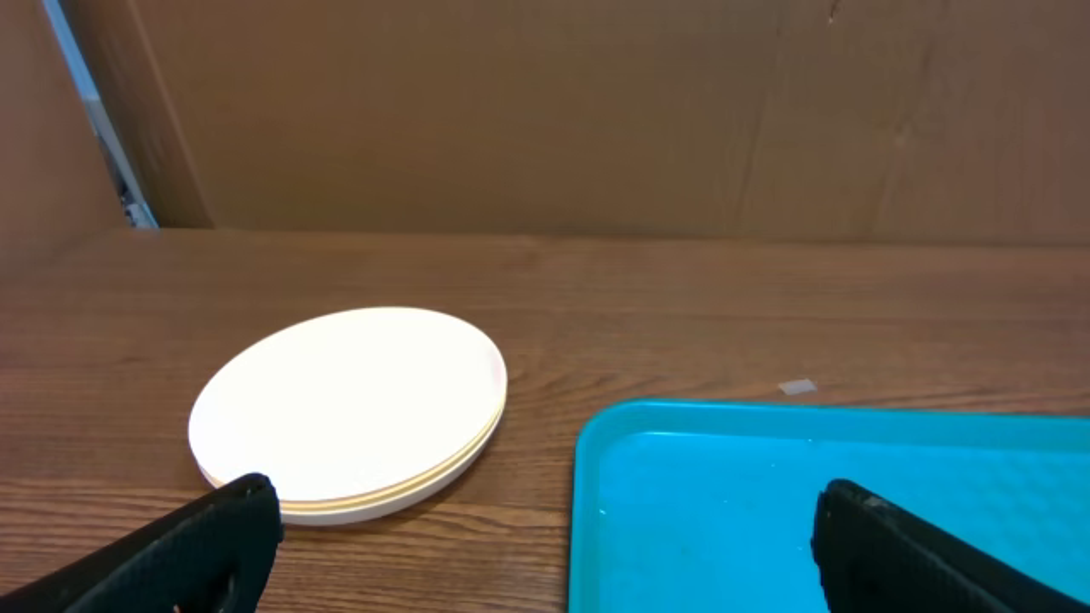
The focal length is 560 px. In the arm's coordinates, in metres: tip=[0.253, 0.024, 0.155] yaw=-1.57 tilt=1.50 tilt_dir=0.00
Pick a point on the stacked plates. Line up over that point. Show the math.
Stacked plates: at (348, 409)
Where the gripper would land: below the picture
Error right in the picture: about -0.128 m
Error up in the picture: about 0.209 m
Picture right, in the arm's axes = (cos(yaw), sin(yaw)) = (cos(-1.57), sin(-1.57)) = (0.001, -1.000)
Picture up, in the arm's axes = (-sin(yaw), cos(yaw)) = (1.000, 0.001)
Move = error right * picture right + error up * picture up = -0.128 * (0.001, -1.000) + 0.209 * (1.000, 0.001) = (0.209, 0.128) m
New position = tip + move = (0.253, 0.024) + (0.209, 0.128) = (0.462, 0.152) m
Length of the move = sqrt(0.209^2 + 0.128^2) = 0.245 m
Lined up before the move (within 0.02 m)? 0.245 >= 0.02, so no
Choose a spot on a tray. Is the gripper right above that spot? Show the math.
Tray: at (733, 511)
Where the gripper would land: below the picture
Error right in the picture: about 0.101 m
Error up in the picture: about 0.134 m
Picture right, in the arm's axes = (cos(yaw), sin(yaw)) = (cos(-1.57), sin(-1.57)) = (0.001, -1.000)
Picture up, in the arm's axes = (-sin(yaw), cos(yaw)) = (1.000, 0.001)
Move = error right * picture right + error up * picture up = 0.101 * (0.001, -1.000) + 0.134 * (1.000, 0.001) = (0.134, -0.101) m
New position = tip + move = (0.253, 0.024) + (0.134, -0.101) = (0.387, -0.077) m
Length of the move = sqrt(0.134^2 + (-0.101)^2) = 0.168 m
Lined up (within 0.02 m)? 0.168 >= 0.02, so no
